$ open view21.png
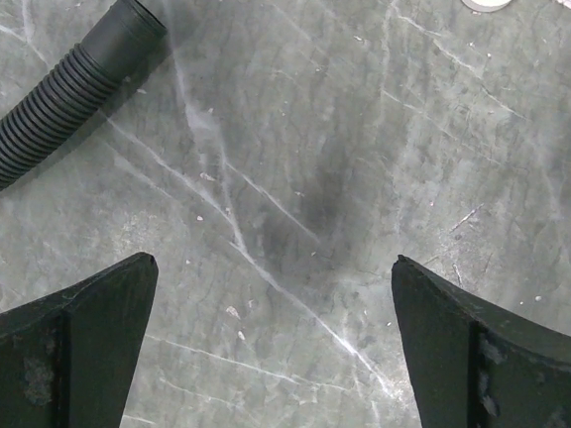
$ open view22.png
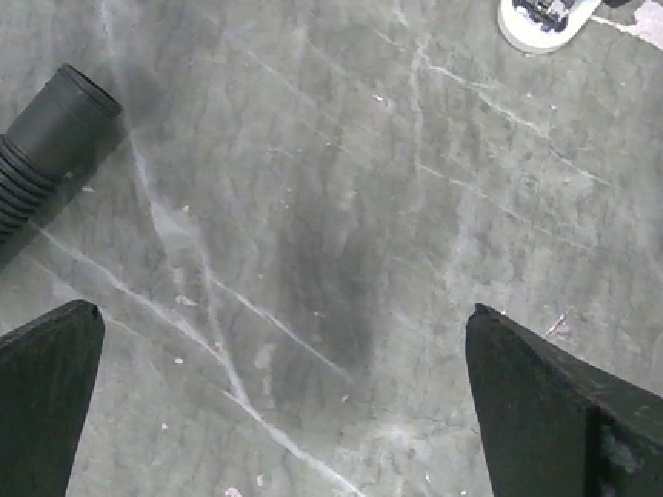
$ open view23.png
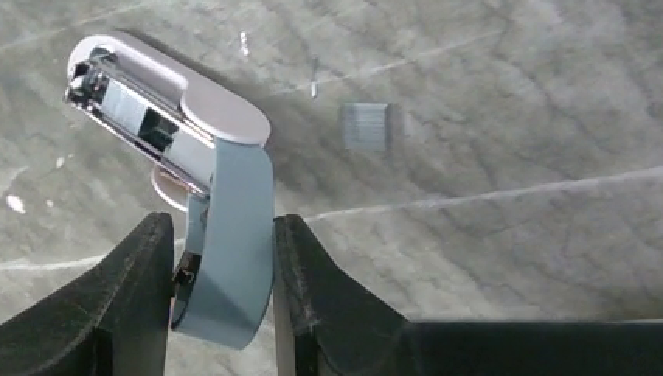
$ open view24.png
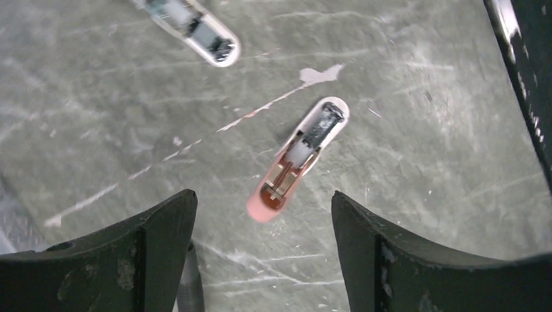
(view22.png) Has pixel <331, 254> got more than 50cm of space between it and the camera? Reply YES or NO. NO
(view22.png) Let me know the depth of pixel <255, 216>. That's 22.8cm.
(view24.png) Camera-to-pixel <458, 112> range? It's about 21.3cm away.
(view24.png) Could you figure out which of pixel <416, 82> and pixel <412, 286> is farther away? Pixel <416, 82>, it's more distant.
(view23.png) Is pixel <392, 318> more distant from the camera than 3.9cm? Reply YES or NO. YES
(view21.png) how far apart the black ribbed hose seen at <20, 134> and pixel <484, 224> 21.6cm or so.
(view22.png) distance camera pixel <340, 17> It's 22.8cm away.
